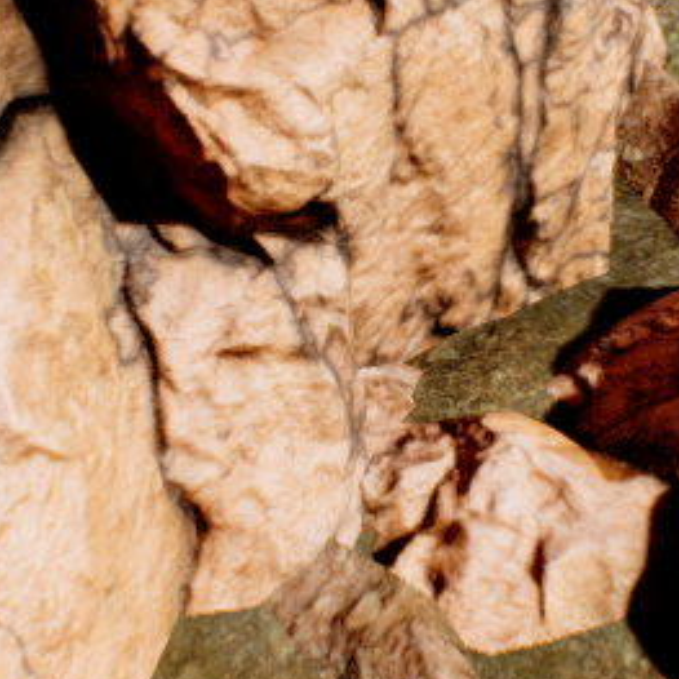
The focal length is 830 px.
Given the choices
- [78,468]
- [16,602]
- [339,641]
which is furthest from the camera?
[339,641]

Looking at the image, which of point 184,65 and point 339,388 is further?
point 339,388

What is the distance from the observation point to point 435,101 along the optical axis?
1763 cm

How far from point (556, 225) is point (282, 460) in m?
11.0

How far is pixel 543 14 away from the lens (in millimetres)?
18252

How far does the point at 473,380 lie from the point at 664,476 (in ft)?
18.4

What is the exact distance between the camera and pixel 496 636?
683 inches

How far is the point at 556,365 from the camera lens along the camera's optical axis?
75.9 feet

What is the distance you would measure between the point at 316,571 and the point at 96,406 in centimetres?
565

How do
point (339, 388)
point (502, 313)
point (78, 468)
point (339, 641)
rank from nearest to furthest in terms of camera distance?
point (78, 468) < point (339, 641) < point (339, 388) < point (502, 313)

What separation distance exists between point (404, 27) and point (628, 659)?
44.8ft

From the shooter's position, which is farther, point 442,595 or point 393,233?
point 393,233

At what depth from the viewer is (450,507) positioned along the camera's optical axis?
18.6 m

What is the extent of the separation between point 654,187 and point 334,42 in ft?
56.3

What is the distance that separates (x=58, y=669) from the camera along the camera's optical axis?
15.1 metres

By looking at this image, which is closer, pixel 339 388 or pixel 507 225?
pixel 339 388

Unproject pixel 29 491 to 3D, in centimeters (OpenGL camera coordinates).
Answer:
(-504, -240, -1447)

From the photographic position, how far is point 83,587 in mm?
15376

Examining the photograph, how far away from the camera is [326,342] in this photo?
59.2ft

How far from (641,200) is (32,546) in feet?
74.9

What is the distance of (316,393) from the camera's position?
18012 millimetres

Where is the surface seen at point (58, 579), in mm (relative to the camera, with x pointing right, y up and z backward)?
(-4672, -3928, -14966)

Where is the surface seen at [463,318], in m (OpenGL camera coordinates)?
(3.68, 0.71, -23.92)
